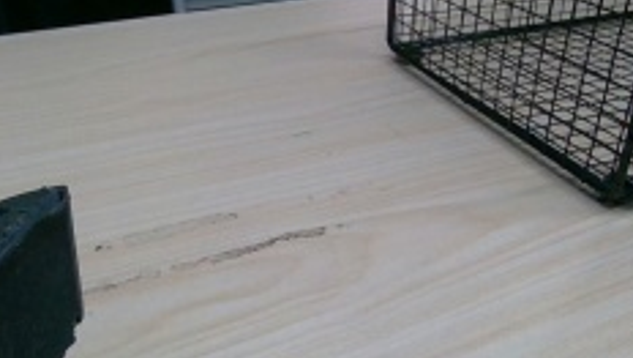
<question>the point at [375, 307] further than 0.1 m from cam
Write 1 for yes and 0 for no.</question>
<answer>1</answer>
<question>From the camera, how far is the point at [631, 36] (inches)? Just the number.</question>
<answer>17.4</answer>
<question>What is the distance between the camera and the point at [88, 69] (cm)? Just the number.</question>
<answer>42.0</answer>
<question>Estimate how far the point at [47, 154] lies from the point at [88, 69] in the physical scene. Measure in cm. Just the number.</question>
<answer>12.9</answer>
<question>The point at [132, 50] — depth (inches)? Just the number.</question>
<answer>17.8</answer>
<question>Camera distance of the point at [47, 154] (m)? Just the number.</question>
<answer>0.311</answer>
